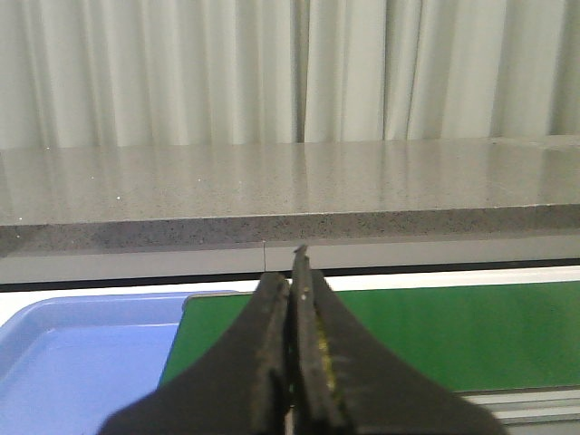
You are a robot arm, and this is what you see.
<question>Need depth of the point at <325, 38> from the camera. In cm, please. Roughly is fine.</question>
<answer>109cm</answer>
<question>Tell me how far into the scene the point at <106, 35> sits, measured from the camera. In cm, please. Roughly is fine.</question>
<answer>107cm</answer>
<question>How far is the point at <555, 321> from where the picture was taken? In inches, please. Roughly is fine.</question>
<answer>15in</answer>
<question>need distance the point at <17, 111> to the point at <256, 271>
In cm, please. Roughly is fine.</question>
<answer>87cm</answer>
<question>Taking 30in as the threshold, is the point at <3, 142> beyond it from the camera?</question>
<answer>yes</answer>
